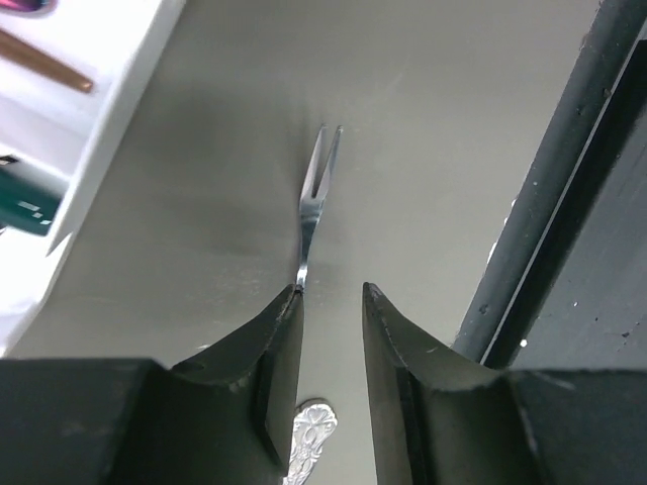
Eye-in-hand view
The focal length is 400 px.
### Give the lateral move that would center the gripper on the small silver fork @ x=313, y=192. Report lengths in centimetres. Just the number. Count right as positive.
-0.7

### how far forward must the claw go to be level with the small silver fork @ x=313, y=192
Report lengths in centimetres. Just the number.
3.2

